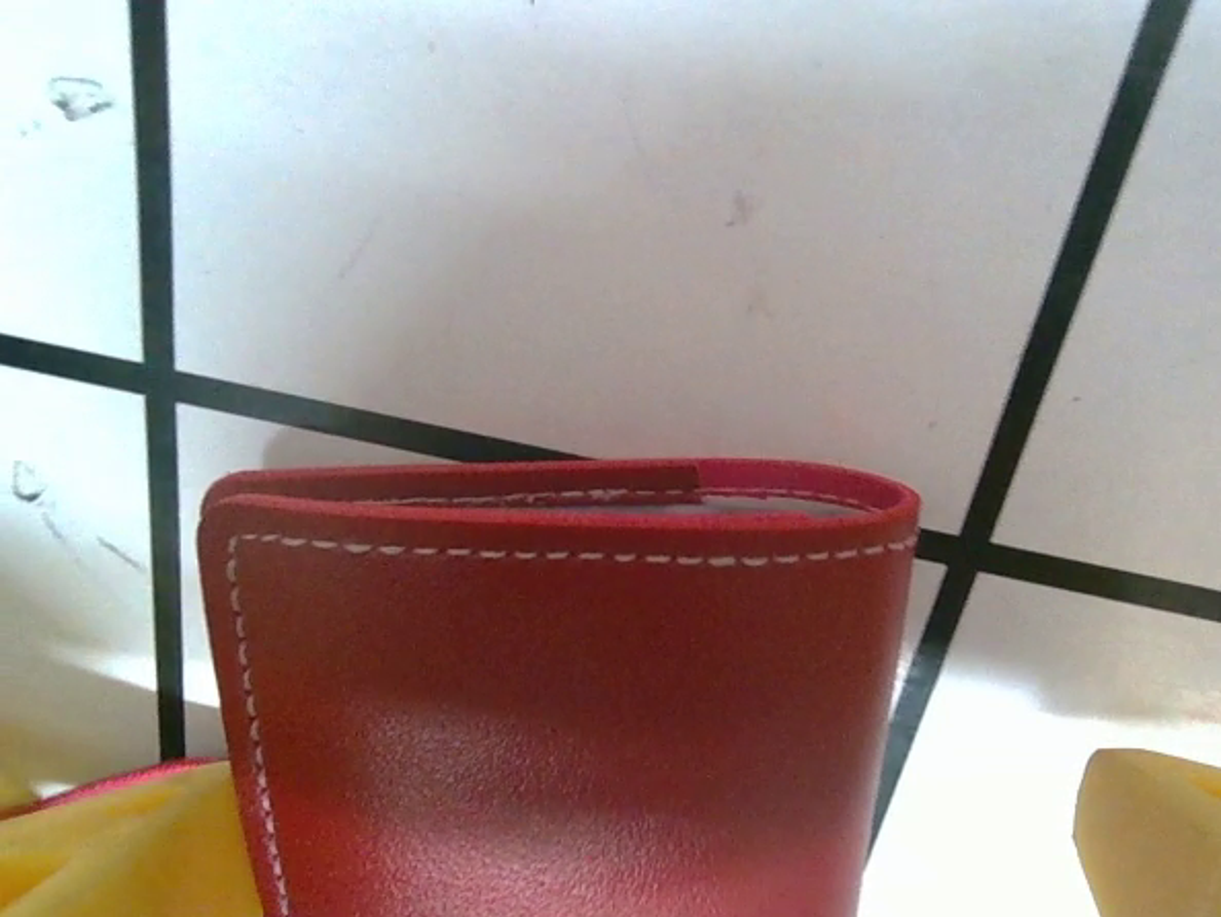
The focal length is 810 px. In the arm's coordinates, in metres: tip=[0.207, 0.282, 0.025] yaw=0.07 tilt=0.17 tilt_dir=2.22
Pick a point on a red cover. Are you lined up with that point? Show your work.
Red cover: pixel (549, 720)
Spot straight below the gripper: (675, 801)
Error right in the picture: about -0.012 m
Error up in the picture: about 0.018 m
Picture right, in the arm's axes = (cos(yaw), sin(yaw)) = (cos(0.07), sin(0.07)) = (0.998, 0.070)
Picture up, in the arm's axes = (-sin(yaw), cos(yaw)) = (-0.070, 0.998)
Move = error right * picture right + error up * picture up = -0.012 * (0.998, 0.070) + 0.018 * (-0.070, 0.998) = (-0.013, 0.017) m
Goal = tip + move = (0.207, 0.282) + (-0.013, 0.017) = (0.194, 0.299) m
Distance to move = sqrt((-0.013)^2 + 0.017^2) = 0.021 m
Lined up (within 0.02 m)? 0.021 >= 0.02, so no
